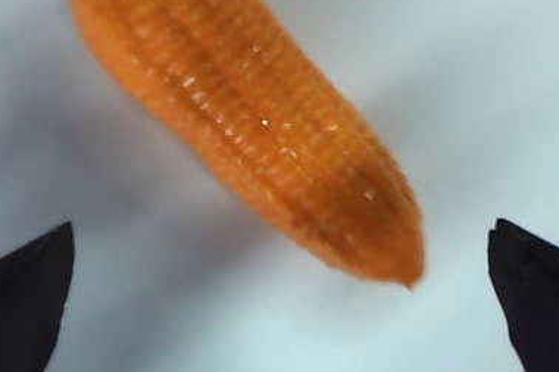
[request] From where this photo was taken, how far away is the corn, in centimeters?
[reply] 18.5cm.
[request] Tell me the sideways distance I'd have to cover to line up with the corn. I need it in centimeters.
[reply] 1.1cm to the left.
